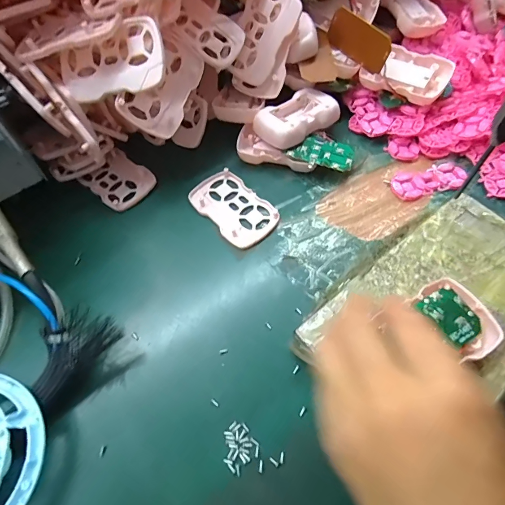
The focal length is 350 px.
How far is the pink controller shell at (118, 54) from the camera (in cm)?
28.0
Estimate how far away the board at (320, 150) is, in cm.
35.2
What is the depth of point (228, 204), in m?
0.336
